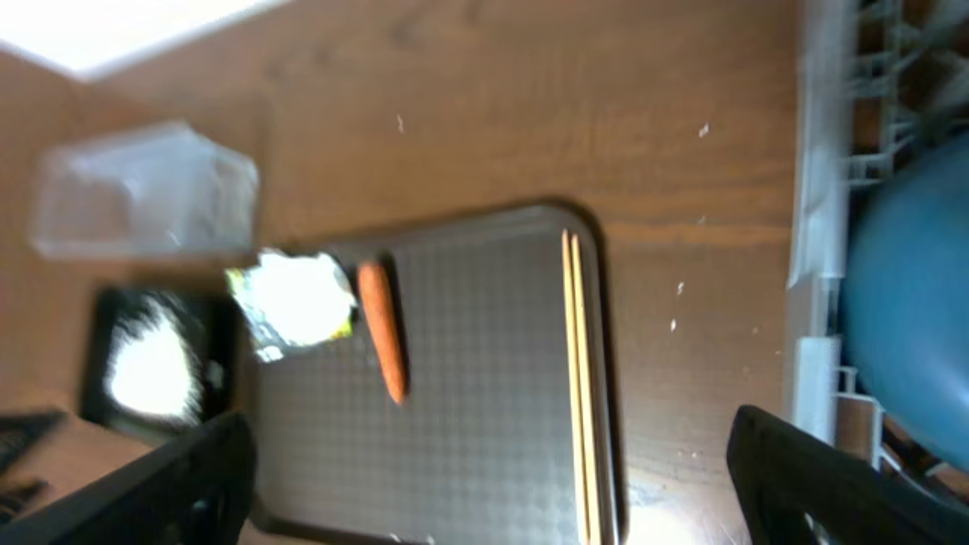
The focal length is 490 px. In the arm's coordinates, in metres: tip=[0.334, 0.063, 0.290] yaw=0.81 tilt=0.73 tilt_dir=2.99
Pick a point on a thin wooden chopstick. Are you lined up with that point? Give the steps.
Thin wooden chopstick: at (567, 249)
Where the gripper would land, going straight down: (667, 373)
Error right in the picture ≈ -0.073 m
Error up in the picture ≈ 0.099 m
Picture right, in the arm's axes = (cos(yaw), sin(yaw)) = (cos(0.81), sin(0.81)) = (0.689, 0.724)
Picture up, in the arm's axes = (-sin(yaw), cos(yaw)) = (-0.724, 0.689)
Move = error right × picture right + error up × picture up = -0.073 × (0.689, 0.724) + 0.099 × (-0.724, 0.689) = (-0.122, 0.015) m
Target = tip + move = (0.334, 0.063) + (-0.122, 0.015) = (0.212, 0.078) m
Distance to move = √((-0.122)² + 0.015²) = 0.123 m
Lined up (within 0.02 m)? 0.123 ≥ 0.02, so no
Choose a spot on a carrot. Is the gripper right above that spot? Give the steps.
Carrot: at (371, 274)
Where the gripper would land, going straight down: (667, 373)
Error right in the picture ≈ -0.257 m
Error up in the picture ≈ 0.084 m
Picture right, in the arm's axes = (cos(yaw), sin(yaw)) = (cos(0.81), sin(0.81)) = (0.689, 0.724)
Picture up, in the arm's axes = (-sin(yaw), cos(yaw)) = (-0.724, 0.689)
Move = error right × picture right + error up × picture up = -0.257 × (0.689, 0.724) + 0.084 × (-0.724, 0.689) = (-0.238, -0.128) m
Target = tip + move = (0.334, 0.063) + (-0.238, -0.128) = (0.096, -0.065) m
Distance to move = √((-0.238)² + (-0.128)²) = 0.270 m
Lined up (within 0.02 m)? 0.270 ≥ 0.02, so no
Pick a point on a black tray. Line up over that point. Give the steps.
Black tray: at (442, 470)
Where the gripper would land, going straight down: (667, 373)
Error right in the picture ≈ -0.193 m
Error up in the picture ≈ -0.091 m
Picture right, in the arm's axes = (cos(yaw), sin(yaw)) = (cos(0.81), sin(0.81)) = (0.689, 0.724)
Picture up, in the arm's axes = (-sin(yaw), cos(yaw)) = (-0.724, 0.689)
Move = error right × picture right + error up × picture up = -0.193 × (0.689, 0.724) + (-0.091) × (-0.724, 0.689) = (-0.067, -0.202) m
Target = tip + move = (0.334, 0.063) + (-0.067, -0.202) = (0.267, -0.139) m
Distance to move = √((-0.067)² + (-0.202)²) = 0.213 m
Already lined up (within 0.02 m)? 0.213 ≥ 0.02, so no
